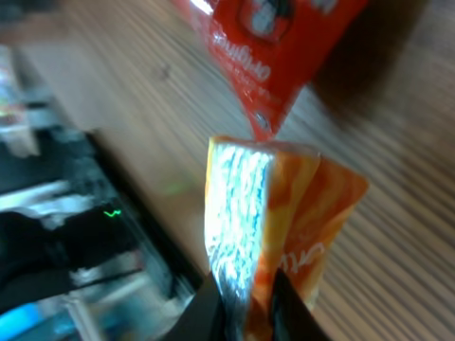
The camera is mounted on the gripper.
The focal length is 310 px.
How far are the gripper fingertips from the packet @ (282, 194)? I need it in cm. About 3.8 cm
